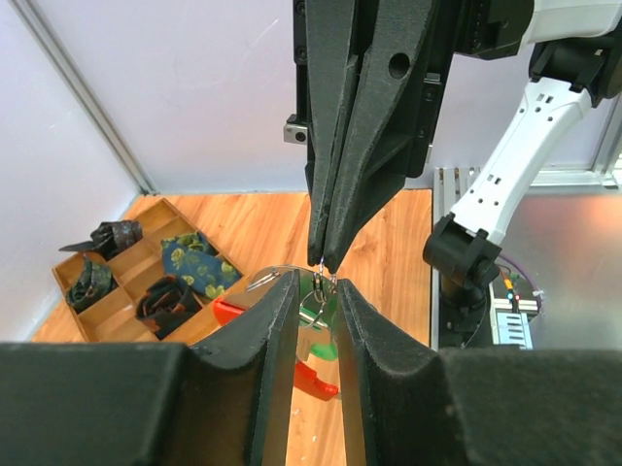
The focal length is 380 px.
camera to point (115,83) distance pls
78.9 centimeters.
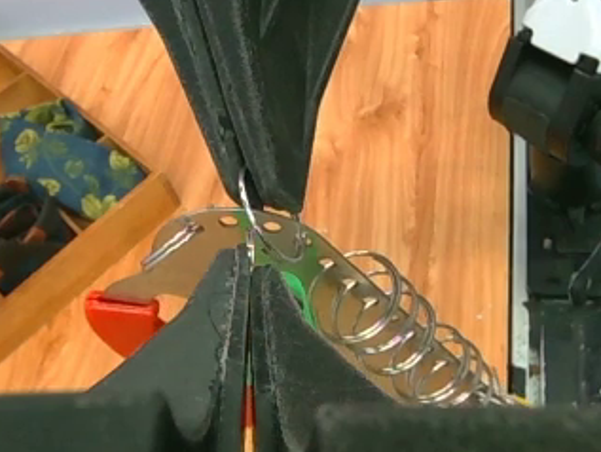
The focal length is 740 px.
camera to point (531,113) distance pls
48.5 centimeters.
